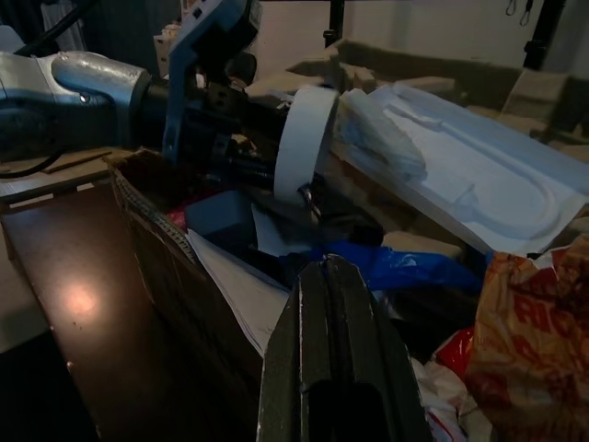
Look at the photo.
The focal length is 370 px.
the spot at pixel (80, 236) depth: 554 mm.
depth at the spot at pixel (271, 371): 73 mm.
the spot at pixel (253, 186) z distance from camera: 255 mm.
